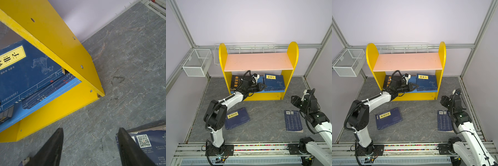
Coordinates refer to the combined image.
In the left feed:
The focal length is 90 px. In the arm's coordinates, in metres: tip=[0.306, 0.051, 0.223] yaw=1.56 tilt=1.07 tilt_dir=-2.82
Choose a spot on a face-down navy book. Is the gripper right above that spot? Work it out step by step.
Face-down navy book: pixel (157, 145)
Going straight down, the gripper lands at: (128, 134)
Offset right in the picture ≈ 0.060 m
Offset up in the picture ≈ -0.020 m
Picture right, in the arm's axes = (cos(yaw), sin(yaw)) = (cos(1.56), sin(1.56)) = (0.011, 1.000)
Picture up, in the arm's axes = (-sin(yaw), cos(yaw)) = (-1.000, 0.011)
Move = offset right × picture right + offset up × picture up = 0.060 × (0.011, 1.000) + (-0.020) × (-1.000, 0.011) = (0.021, 0.060) m
New position = tip + move = (0.306, 0.051) + (0.021, 0.060) = (0.327, 0.111) m
Length of the move = √(0.021² + 0.060²) = 0.064 m
Lined up (within 0.02 m)? 0.064 ≥ 0.02, so no
